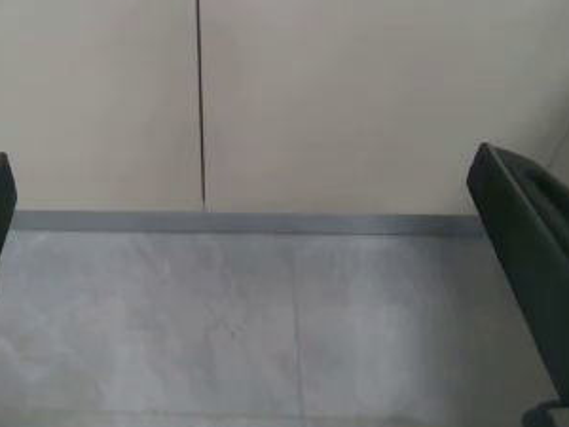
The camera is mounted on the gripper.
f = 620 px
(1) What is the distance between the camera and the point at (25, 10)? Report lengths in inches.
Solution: That's 22.1 inches.
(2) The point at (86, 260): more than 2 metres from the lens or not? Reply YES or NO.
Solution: NO
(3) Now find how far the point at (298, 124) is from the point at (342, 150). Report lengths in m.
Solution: My estimate is 0.070 metres.
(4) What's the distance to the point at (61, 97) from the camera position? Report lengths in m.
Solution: 0.648 metres or so.
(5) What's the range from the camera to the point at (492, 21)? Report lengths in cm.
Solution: 61.8 centimetres from the camera.
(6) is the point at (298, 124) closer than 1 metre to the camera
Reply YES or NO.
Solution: YES
